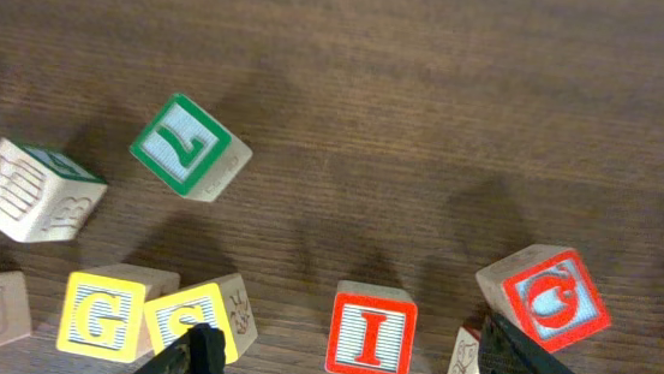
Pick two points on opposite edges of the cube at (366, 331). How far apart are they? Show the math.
Physical span ≈ 3.0 cm
Edge pixels: (332, 326), (413, 339)
Span in pixels = sqrt((413 - 332)^2 + (339 - 326)^2) = 82 px
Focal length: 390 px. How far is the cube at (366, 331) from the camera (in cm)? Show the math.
Depth = focal length * physical span / span in pixels = 390 * 3.0 / 82 = 14.3 cm
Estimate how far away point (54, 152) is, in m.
0.17
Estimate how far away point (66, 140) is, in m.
0.18
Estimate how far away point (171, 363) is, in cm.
6.8
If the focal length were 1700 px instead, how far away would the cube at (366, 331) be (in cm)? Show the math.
Depth = focal length * physical span / span in pixels = 1700 * 3.0 / 82 = 62.2 cm
